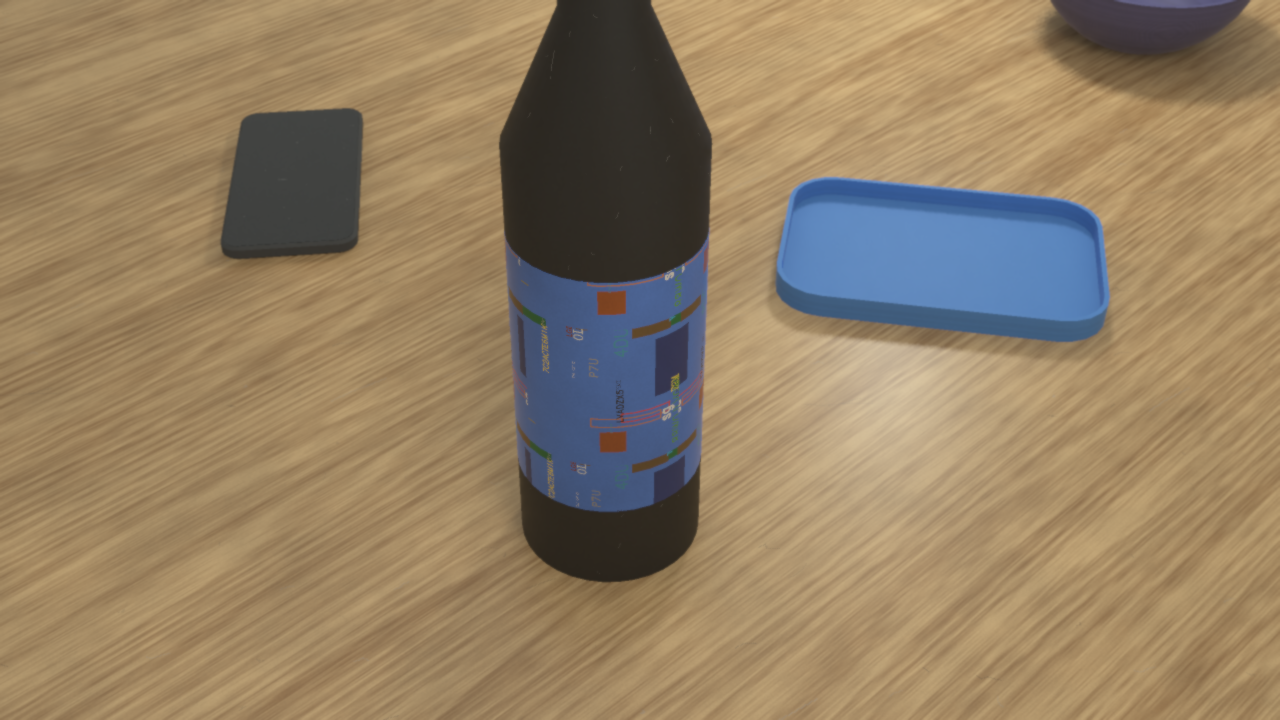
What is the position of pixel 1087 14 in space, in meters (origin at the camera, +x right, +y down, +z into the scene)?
(0.284, -0.220, 0.977)

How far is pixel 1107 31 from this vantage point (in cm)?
98.0

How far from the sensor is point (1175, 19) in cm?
95.4

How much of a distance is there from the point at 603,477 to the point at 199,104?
48.5 centimetres

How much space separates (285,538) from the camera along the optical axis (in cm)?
65.2

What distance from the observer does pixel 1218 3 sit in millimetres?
952

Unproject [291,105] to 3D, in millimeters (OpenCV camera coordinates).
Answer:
(-216, -158, 952)

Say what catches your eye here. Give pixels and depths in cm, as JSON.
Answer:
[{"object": "tray", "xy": [944, 259], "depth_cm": 81.5}]

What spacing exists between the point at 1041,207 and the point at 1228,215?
0.106 m

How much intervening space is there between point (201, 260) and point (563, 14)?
1.235 feet

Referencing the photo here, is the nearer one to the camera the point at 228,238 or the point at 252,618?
the point at 252,618

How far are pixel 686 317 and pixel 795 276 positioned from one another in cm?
24.5

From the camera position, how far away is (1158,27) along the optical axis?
3.152ft

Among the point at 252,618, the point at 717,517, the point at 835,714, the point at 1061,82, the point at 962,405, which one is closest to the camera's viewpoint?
the point at 835,714

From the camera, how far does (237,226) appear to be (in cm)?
82.8

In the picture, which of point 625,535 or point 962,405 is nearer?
point 625,535

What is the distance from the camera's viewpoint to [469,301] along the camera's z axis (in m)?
0.789

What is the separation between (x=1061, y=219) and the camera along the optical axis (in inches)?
33.31
